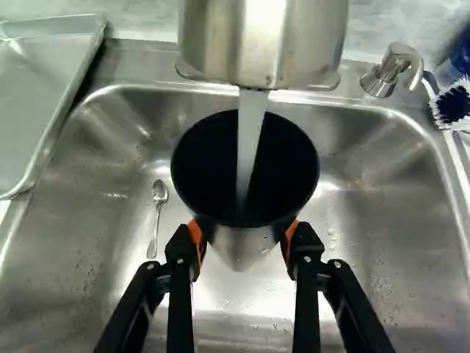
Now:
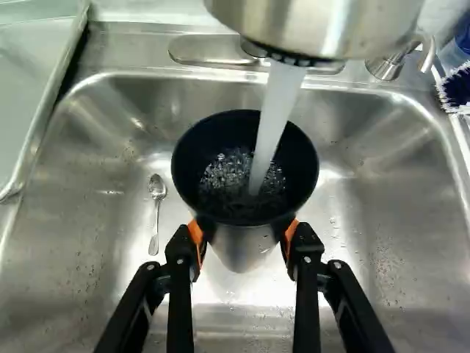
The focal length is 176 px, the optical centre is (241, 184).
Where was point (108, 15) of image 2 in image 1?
[122, 33]
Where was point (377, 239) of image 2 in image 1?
[374, 253]
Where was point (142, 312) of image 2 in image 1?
on the gripper
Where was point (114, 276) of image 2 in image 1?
[113, 277]
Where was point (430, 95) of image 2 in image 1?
[425, 111]
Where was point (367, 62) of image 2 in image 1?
[362, 80]
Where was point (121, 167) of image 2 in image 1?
[126, 172]
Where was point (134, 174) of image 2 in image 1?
[138, 179]
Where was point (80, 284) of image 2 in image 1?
[78, 282]
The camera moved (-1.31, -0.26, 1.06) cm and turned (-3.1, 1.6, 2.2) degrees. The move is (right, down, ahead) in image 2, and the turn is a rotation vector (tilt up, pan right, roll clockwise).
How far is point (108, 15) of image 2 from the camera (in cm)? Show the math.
In image 1: (122, 33)
Lens distortion: too large to triangulate
Depth ≈ 26.7 cm
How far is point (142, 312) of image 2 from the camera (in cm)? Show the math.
In image 1: it moves with the camera, so can't triangulate
Depth ≈ 10.0 cm
